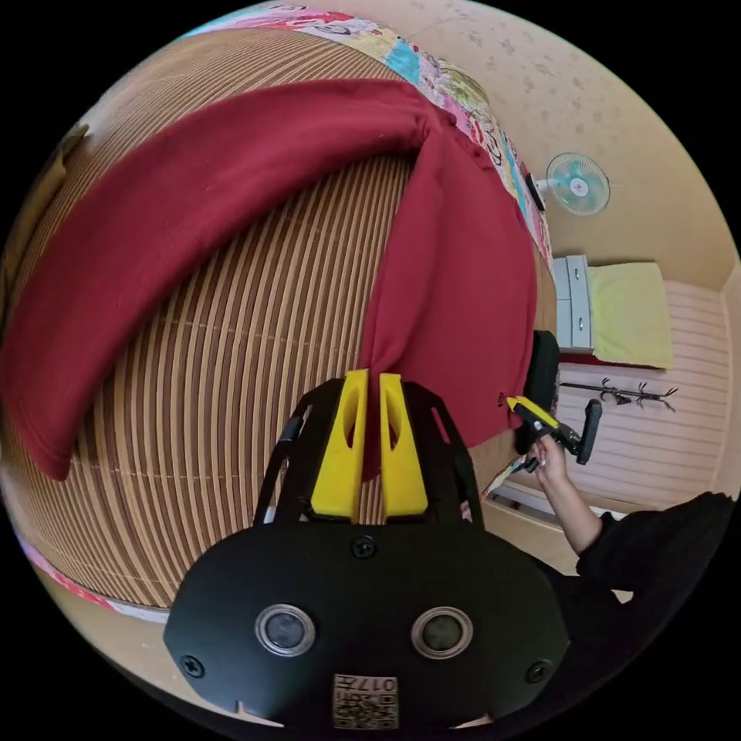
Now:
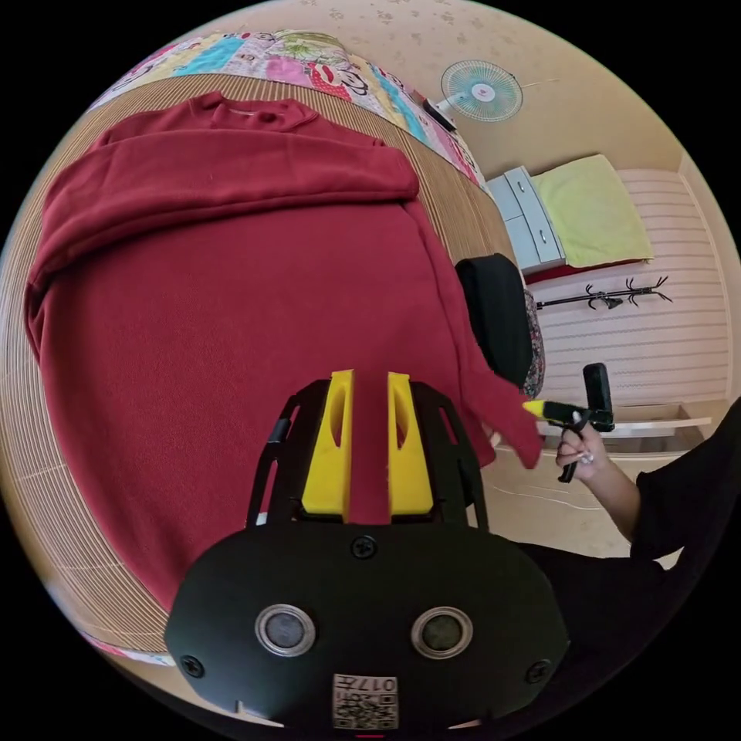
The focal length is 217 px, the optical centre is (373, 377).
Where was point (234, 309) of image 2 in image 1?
[449, 303]
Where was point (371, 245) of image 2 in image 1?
[499, 300]
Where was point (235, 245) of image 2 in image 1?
[454, 265]
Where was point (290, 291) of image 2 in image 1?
[469, 309]
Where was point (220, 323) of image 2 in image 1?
[443, 307]
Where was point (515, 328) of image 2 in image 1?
[545, 390]
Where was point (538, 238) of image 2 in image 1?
[576, 324]
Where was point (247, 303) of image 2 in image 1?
[454, 304]
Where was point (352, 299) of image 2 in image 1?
[487, 329]
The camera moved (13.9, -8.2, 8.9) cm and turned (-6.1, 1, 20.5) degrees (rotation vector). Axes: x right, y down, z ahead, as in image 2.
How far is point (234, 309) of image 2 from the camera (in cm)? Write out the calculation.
Match in image 1: (449, 303)
Lens distortion: too large to triangulate
Depth by eye ≈ 12.8 cm
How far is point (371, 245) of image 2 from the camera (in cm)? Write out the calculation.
Match in image 1: (499, 300)
Lens distortion: too large to triangulate
Depth by eye ≈ 20.1 cm
